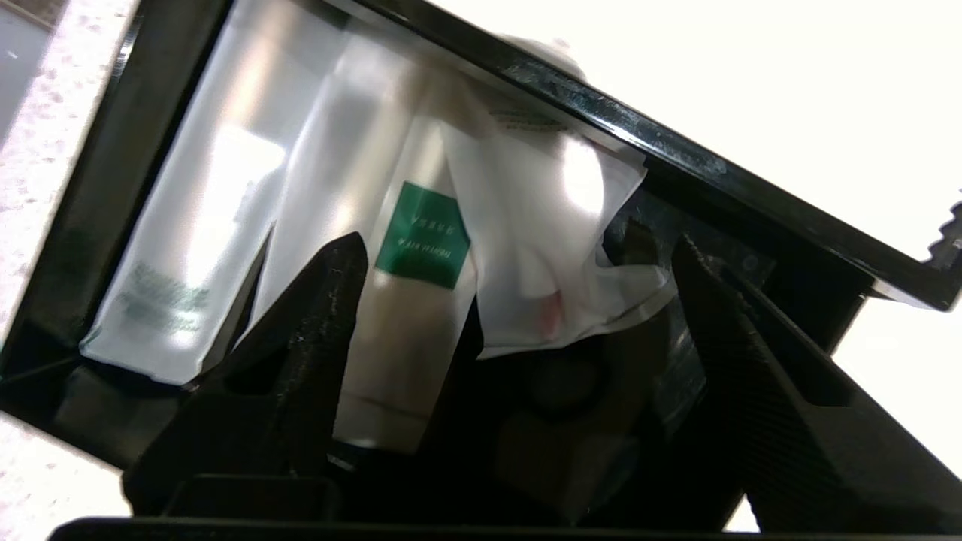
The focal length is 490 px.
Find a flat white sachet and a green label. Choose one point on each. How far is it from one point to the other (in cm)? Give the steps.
Flat white sachet: pixel (189, 225), depth ≈ 15.1 cm
Green label: pixel (423, 235), depth ≈ 15.0 cm
Difference across the image ≈ 7.3 cm
Depth difference = 15.1 − 15.0 = 0.1 cm
Straight-line distance = √(difference across the image² + depth difference²) = √(7.3² + 0.1²) = 7.3 cm
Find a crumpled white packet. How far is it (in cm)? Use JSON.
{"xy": [541, 219], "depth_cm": 14.0}
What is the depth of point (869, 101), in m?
0.135
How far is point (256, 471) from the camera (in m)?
0.066
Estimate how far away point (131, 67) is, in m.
0.136
